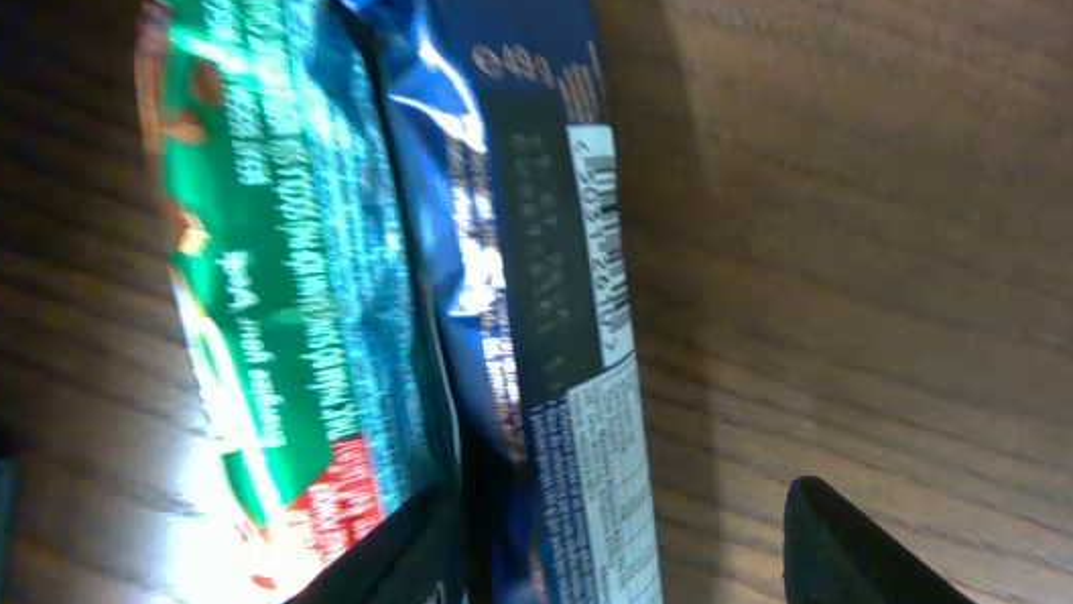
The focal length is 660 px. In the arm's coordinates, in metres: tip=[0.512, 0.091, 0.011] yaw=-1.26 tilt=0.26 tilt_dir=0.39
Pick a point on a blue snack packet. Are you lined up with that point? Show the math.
Blue snack packet: at (474, 7)
Where the gripper would land: (614, 532)
Offset right in the picture ≈ -0.016 m
Offset up in the picture ≈ 0.068 m
Picture right, in the arm's axes = (cos(yaw), sin(yaw)) = (cos(-1.26), sin(-1.26)) = (0.306, -0.952)
Picture up, in the arm's axes = (-sin(yaw), cos(yaw)) = (0.952, 0.306)
Move = offset right · picture right + offset up · picture up = -0.016 · (0.306, -0.952) + 0.068 · (0.952, 0.306) = (0.060, 0.036) m
Goal = tip + move = (0.512, 0.091) + (0.060, 0.036) = (0.572, 0.127) m
Distance to move = √(0.060² + 0.036²) = 0.070 m
Lined up (within 0.02 m)? 0.070 ≥ 0.02, so no
